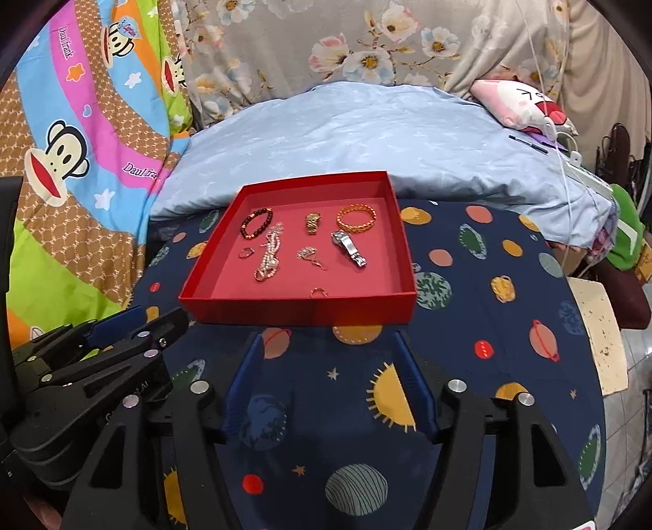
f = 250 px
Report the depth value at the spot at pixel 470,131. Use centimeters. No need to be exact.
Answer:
That's 55 centimeters.
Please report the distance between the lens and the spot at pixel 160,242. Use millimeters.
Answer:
Looks like 542 millimeters.
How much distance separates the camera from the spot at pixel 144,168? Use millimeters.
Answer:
It's roughly 496 millimeters from the lens.
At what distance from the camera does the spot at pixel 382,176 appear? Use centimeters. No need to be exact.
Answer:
37 centimeters.
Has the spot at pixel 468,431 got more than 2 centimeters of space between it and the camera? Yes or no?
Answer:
Yes.
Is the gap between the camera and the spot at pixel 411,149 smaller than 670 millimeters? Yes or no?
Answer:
Yes.
